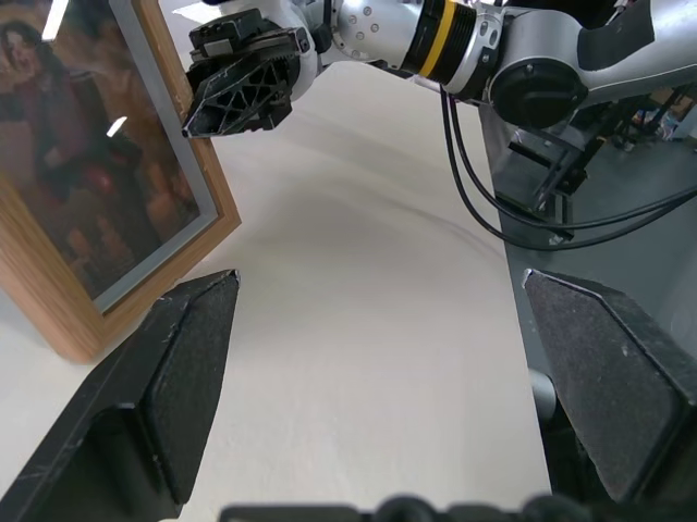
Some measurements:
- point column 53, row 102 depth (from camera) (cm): 19.5
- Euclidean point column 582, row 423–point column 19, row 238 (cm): 21.6
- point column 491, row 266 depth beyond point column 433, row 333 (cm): 7.9
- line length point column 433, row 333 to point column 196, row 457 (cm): 24.6
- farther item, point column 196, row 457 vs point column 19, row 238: point column 19, row 238
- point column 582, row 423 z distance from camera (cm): 8.0
